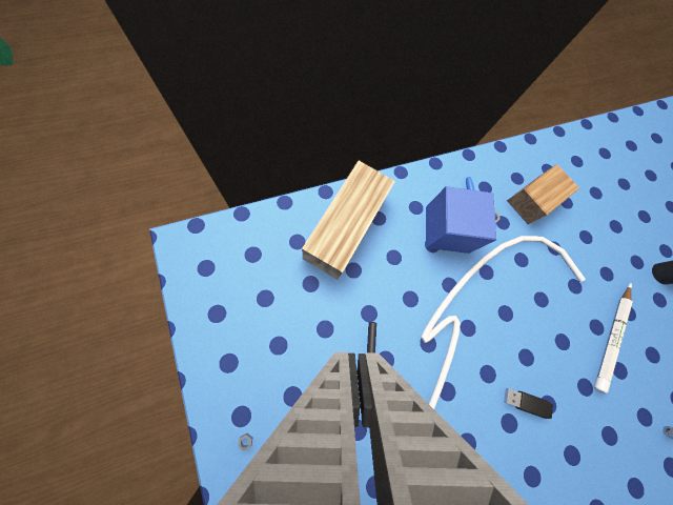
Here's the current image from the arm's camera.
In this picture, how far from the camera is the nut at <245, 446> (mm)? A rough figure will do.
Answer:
222 mm
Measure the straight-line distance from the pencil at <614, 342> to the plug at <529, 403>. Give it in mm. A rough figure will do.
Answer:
109 mm
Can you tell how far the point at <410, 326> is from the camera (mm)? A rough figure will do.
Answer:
263 mm
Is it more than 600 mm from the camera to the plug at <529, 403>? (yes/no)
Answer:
no
